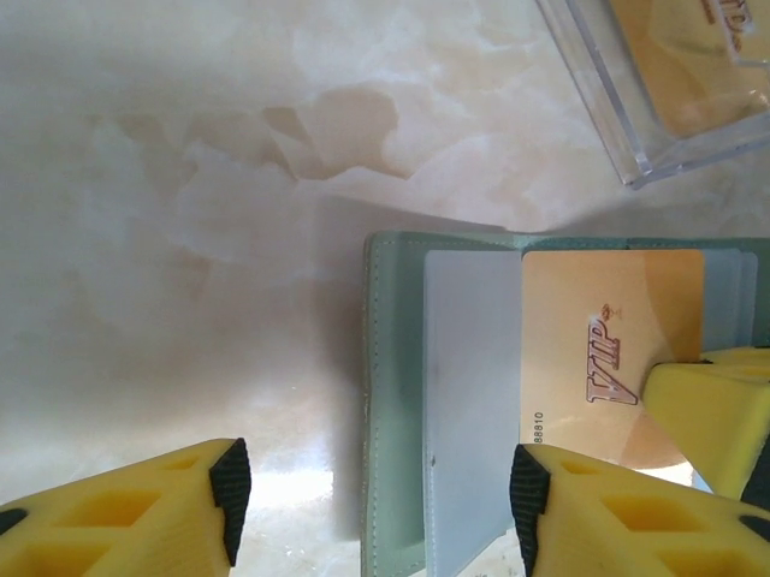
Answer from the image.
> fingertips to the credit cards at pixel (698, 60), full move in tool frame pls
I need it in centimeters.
10.3 cm right, 7.3 cm up and 10.1 cm forward to get there.
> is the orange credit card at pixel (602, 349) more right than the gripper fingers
Yes
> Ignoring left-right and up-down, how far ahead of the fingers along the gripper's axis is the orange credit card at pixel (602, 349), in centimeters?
Estimated 6.1 cm.
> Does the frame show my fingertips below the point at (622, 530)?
No.
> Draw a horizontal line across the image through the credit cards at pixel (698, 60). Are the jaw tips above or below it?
In the image, the jaw tips are below the credit cards at pixel (698, 60).
